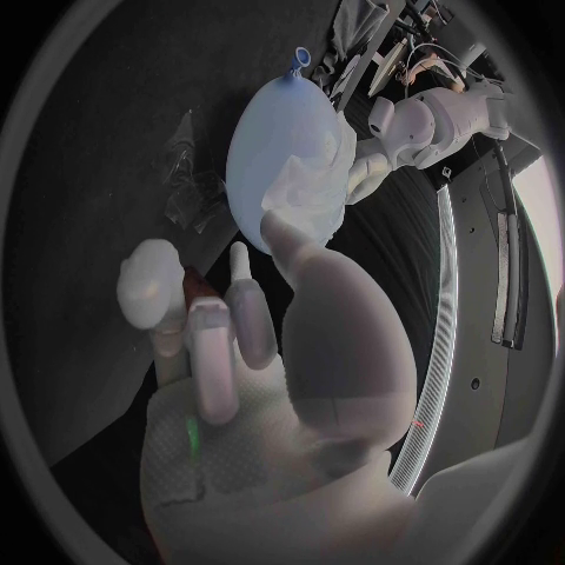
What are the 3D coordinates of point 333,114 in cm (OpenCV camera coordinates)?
(5.7, -13.7, 12.3)

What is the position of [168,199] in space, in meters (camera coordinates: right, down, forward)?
(-0.122, -0.073, 0.144)

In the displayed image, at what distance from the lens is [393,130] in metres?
0.175

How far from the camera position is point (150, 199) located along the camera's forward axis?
4.74 inches

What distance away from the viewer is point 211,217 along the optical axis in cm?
24.2

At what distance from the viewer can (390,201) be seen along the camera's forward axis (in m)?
1.112

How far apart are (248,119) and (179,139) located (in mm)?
69

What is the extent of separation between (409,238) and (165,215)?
164.1 centimetres

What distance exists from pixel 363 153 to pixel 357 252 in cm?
76.3

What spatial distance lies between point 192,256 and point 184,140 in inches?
6.75

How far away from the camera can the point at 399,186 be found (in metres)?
1.222

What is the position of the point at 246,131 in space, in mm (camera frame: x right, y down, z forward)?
(-32, -120, 130)

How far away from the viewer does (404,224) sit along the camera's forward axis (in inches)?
44.55

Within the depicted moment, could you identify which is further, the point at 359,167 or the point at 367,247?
the point at 367,247

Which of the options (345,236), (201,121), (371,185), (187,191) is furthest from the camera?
(345,236)

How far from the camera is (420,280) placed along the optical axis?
1.110m

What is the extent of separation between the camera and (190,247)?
23.8 centimetres

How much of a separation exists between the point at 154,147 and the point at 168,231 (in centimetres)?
9.7

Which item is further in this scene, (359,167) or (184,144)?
(359,167)

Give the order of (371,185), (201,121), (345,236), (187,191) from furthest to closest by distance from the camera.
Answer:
(345,236)
(371,185)
(187,191)
(201,121)

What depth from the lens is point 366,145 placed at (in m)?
0.233

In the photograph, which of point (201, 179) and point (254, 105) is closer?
point (254, 105)

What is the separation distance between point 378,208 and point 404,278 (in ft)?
1.586
